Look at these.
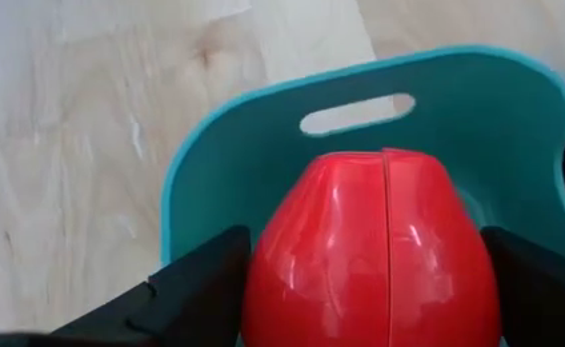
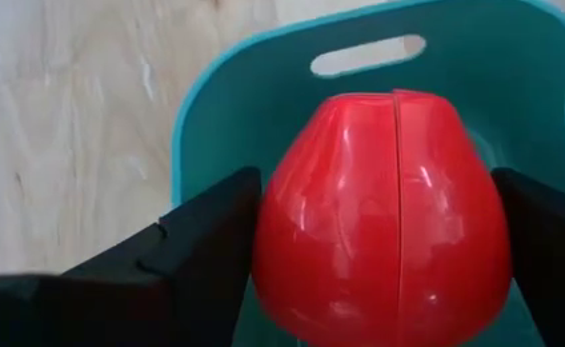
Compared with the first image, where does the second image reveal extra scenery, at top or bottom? bottom
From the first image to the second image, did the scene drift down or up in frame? up
